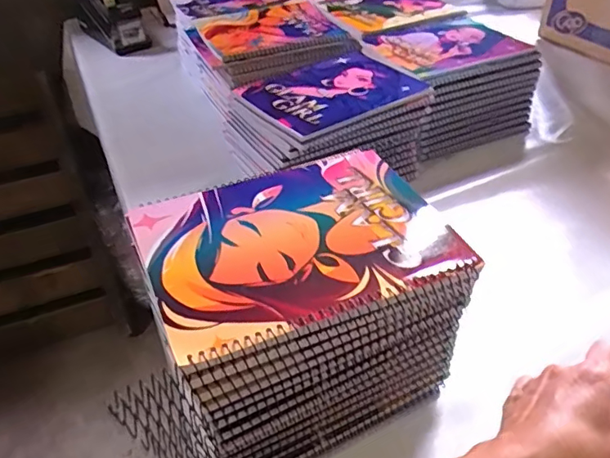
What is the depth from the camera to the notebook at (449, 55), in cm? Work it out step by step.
Edges: (363, 38), (537, 58)
True size across the view ≈ 24.7 cm
Size in pixels = √((537 − 363)² + (58 − 38)²) = 175 px
Focal length ≈ 530 px
Distance = focal length × true size / size in pixels = 530 × 24.7 / 175 = 74.8 cm
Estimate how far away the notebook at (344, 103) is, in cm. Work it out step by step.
Edges: (234, 94), (430, 89)
True size across the view ≈ 23.9 cm
Size in pixels = √((430 − 234)² + (94 − 89)²) = 196 px
Distance = focal length × true size / size in pixels = 530 × 23.9 / 196 = 64.6 cm
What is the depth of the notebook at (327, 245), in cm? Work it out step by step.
Edges: (155, 320), (458, 233)
True size across the view ≈ 21.2 cm
Size in pixels = √((458 − 155)² + (320 − 233)²) = 315 px
Distance = focal length × true size / size in pixels = 530 × 21.2 / 315 = 35.7 cm
